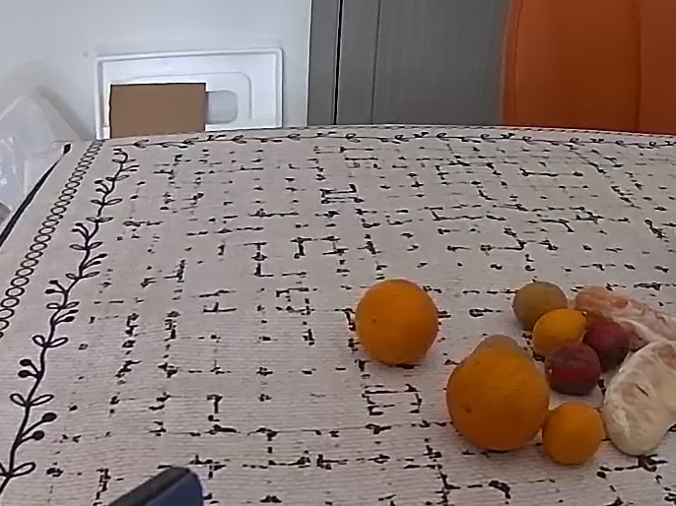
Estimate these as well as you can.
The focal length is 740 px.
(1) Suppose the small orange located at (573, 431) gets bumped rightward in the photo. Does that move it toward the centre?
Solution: No
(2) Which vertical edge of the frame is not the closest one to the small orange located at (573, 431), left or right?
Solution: Left
